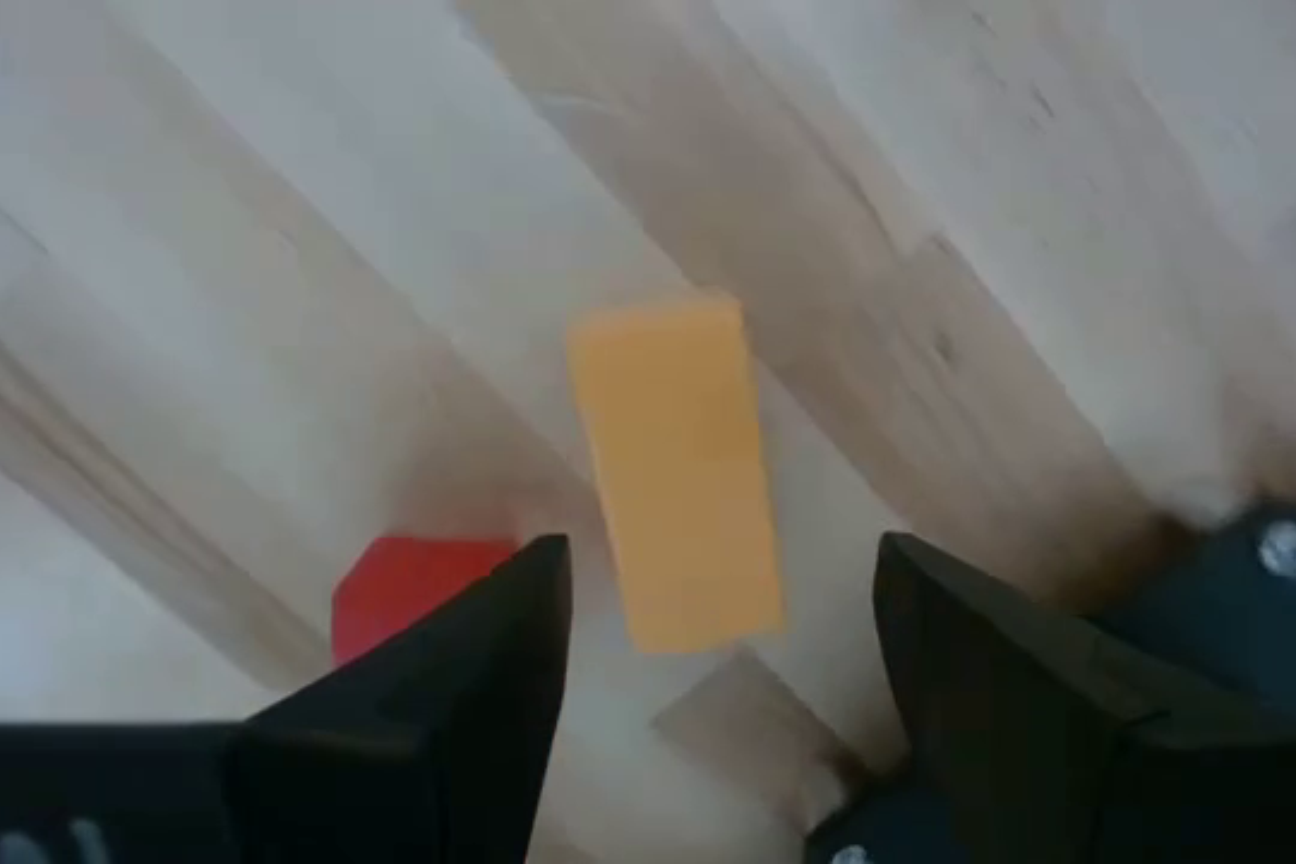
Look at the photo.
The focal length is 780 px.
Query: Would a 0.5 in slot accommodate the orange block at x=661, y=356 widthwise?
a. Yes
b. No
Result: b.
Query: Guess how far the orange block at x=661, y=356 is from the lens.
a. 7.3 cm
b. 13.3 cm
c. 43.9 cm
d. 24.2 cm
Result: b.
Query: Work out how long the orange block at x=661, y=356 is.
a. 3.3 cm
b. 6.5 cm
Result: b.
